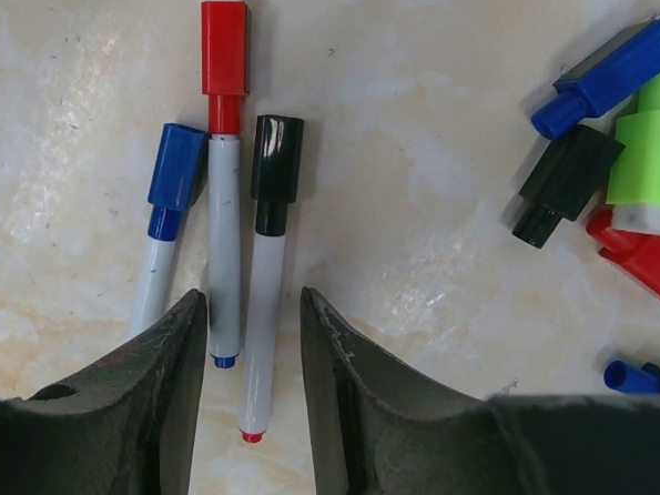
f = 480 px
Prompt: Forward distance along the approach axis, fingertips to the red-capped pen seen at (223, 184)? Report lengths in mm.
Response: 18 mm

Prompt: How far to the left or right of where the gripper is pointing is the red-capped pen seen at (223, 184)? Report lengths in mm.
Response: Left 8 mm

